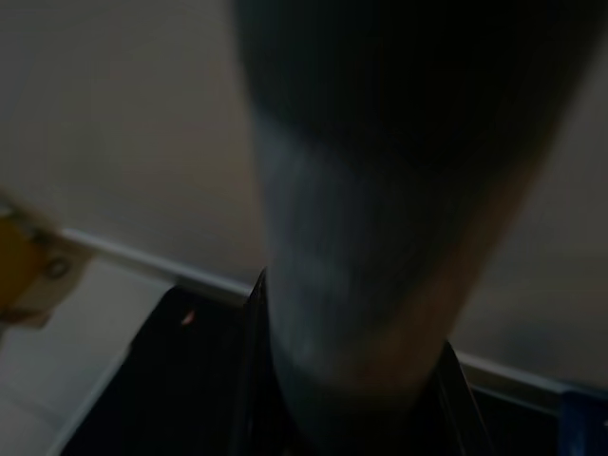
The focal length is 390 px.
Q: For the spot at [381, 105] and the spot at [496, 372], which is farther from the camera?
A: The spot at [496, 372]
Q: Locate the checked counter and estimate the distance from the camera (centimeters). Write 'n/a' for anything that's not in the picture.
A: n/a
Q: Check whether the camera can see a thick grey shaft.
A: Yep
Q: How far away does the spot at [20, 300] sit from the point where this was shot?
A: 76.1 centimetres
